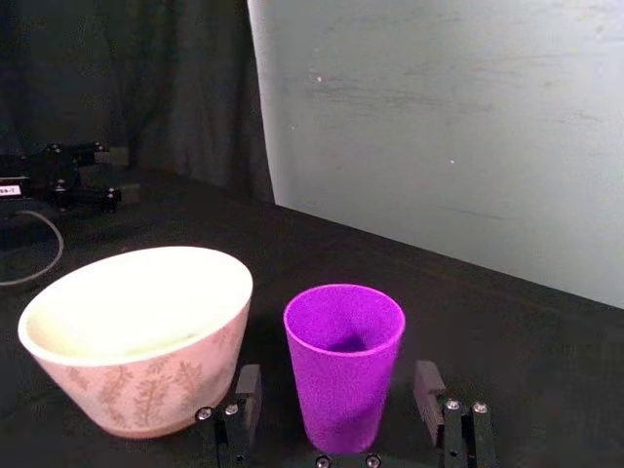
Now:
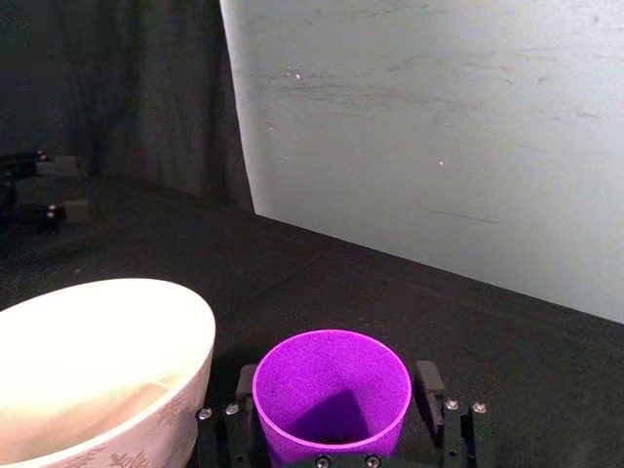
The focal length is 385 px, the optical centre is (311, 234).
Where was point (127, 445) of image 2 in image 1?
[190, 356]
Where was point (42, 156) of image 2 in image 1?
[99, 147]
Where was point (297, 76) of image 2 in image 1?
[319, 79]
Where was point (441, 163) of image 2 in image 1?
[452, 161]
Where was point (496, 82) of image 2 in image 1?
[505, 86]
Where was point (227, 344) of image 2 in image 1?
[258, 310]
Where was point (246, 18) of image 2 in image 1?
[272, 23]
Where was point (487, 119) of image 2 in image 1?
[497, 121]
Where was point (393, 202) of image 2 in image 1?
[406, 198]
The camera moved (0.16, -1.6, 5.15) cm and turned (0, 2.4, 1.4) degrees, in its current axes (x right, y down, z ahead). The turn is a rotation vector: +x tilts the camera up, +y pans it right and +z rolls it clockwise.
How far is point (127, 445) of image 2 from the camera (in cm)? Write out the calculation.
Match in image 1: (190, 356)
Lens distortion: small
Corrected for the turn = (190, 356) rotated by (0, -2.4, -1.4) degrees = (175, 361)
Parallax in y = 361 − 445 = -84 px
Pixels from centre = 361 − 234 = 127 px
Depth = (focal length × move down − pixels from centre × move ahead) / parallax = (385 × (-1.6) − 127 × 5.15) / (-84) = (-616 − 654.05) / (-84) = -1270.05 / (-84) = 15.1 cm
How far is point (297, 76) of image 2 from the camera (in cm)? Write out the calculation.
Match in image 1: (319, 79)
Lens distortion: small
Corrected for the turn = (319, 79) rotated by (0, -2.4, -1.4) degrees = (299, 79)
Parallax in y = 79 − 76 = 3 px, too small to triangulate
Depth ≈ 79.3 cm
